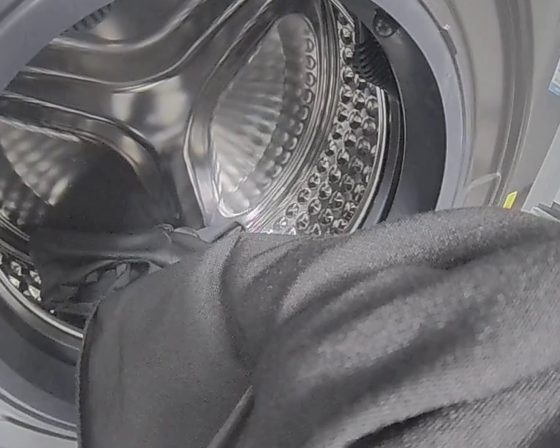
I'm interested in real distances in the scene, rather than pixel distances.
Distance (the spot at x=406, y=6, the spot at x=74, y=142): 376 mm.
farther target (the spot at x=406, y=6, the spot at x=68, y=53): The spot at x=68, y=53.
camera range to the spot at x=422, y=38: 169 mm.
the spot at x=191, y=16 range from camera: 369 mm.
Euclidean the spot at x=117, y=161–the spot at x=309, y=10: 317 mm.
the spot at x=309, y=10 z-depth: 445 mm.
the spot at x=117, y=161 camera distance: 420 mm.
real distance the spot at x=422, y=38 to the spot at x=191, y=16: 297 mm.
